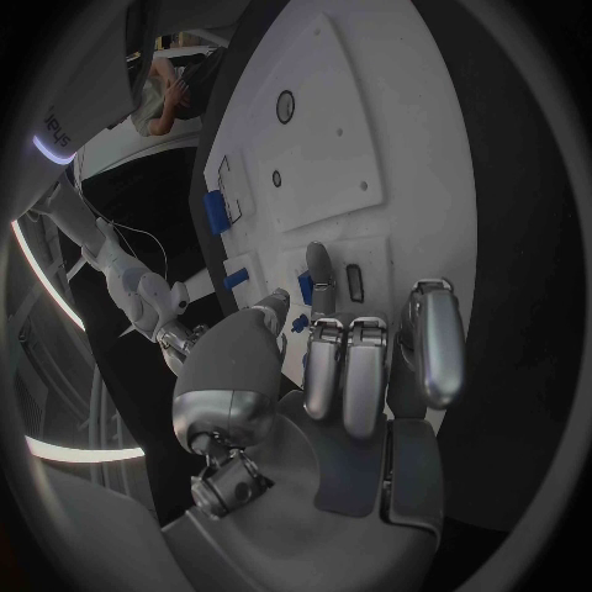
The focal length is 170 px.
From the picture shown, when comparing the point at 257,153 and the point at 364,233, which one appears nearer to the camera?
the point at 364,233

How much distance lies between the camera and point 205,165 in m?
0.284

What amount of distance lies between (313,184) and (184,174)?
1827 mm

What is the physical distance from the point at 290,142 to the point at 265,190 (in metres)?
0.051

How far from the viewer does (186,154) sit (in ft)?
3.894

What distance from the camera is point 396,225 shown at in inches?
3.17

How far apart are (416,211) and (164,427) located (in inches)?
63.50

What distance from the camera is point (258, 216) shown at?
187 mm

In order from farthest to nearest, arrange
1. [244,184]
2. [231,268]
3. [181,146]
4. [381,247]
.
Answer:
[181,146], [231,268], [244,184], [381,247]

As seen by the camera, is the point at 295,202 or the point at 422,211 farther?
the point at 295,202

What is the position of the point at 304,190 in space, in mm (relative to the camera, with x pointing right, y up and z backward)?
(5, 63, -112)

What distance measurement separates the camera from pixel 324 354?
66 mm

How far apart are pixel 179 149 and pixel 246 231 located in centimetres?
175.3

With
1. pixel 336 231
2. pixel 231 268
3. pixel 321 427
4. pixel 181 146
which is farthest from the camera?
pixel 181 146

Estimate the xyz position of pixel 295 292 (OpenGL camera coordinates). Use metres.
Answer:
(-0.002, 0.005, -0.174)

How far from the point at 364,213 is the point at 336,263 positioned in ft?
0.113

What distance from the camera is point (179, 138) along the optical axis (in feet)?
3.570

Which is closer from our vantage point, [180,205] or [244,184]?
[244,184]

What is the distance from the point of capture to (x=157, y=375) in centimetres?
95.5

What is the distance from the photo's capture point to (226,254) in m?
0.353

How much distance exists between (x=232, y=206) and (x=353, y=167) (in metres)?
0.164

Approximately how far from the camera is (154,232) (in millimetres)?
1162

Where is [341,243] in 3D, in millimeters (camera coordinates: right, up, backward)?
(29, 30, -107)
